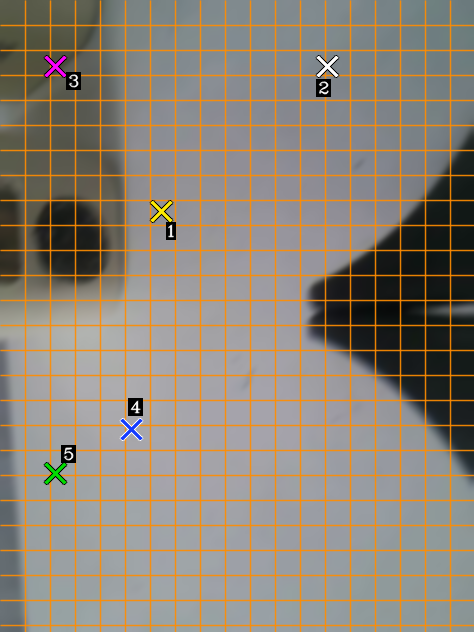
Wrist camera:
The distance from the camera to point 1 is 366mm.
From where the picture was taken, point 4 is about 411mm away.
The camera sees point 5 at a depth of 522mm.
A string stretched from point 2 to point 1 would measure 159mm.
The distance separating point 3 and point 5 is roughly 408mm.
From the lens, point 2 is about 249mm away.
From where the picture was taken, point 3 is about 464mm away.
